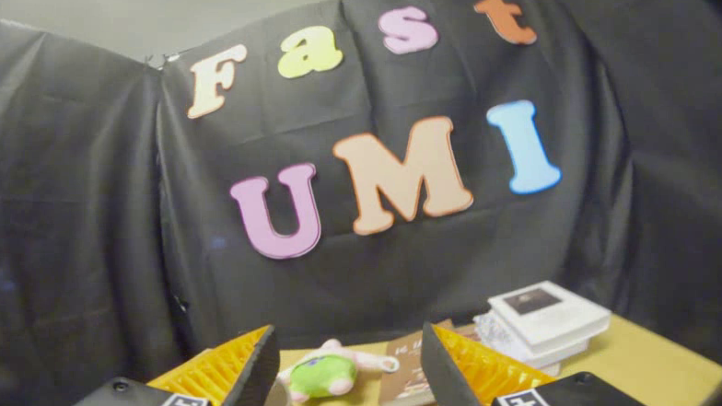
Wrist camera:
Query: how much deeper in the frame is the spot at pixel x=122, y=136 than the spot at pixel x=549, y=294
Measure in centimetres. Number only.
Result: 30
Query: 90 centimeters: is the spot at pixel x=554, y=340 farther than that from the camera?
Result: no
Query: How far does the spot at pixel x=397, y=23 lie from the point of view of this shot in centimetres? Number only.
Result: 93
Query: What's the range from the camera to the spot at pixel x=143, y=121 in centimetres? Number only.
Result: 97
